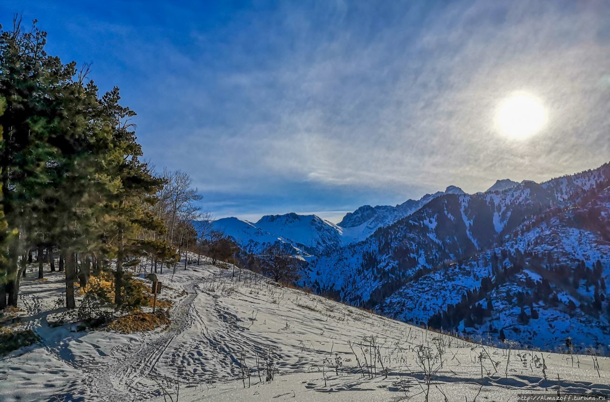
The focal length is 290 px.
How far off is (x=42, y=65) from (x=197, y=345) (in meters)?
13.3

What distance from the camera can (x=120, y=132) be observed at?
51.5ft

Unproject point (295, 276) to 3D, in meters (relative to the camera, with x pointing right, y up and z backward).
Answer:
(-1.71, -13.83, -53.22)

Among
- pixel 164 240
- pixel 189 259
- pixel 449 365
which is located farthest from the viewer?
pixel 189 259

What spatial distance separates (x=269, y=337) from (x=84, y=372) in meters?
6.32

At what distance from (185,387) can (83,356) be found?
4710 mm

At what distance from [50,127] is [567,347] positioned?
21115 millimetres

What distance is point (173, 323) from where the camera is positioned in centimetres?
1393

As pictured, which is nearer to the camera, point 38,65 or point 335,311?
point 38,65

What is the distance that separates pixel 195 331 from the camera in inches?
501

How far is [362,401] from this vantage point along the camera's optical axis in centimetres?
487

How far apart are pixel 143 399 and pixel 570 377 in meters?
8.89

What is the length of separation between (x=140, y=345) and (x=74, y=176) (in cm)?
748

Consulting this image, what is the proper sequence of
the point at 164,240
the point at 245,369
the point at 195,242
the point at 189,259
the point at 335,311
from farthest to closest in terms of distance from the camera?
the point at 195,242 > the point at 189,259 > the point at 335,311 > the point at 164,240 > the point at 245,369

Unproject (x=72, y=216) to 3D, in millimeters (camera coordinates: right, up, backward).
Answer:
(-9935, -661, -12328)

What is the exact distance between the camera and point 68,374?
8.20 meters

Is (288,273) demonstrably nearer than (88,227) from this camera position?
No

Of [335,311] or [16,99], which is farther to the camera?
[335,311]

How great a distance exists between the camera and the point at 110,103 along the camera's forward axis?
14859mm

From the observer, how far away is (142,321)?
1317 cm

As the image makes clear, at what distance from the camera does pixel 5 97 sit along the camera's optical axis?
9953 millimetres

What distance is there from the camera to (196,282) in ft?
95.5

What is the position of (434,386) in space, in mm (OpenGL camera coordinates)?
(2409, -3435, -5359)
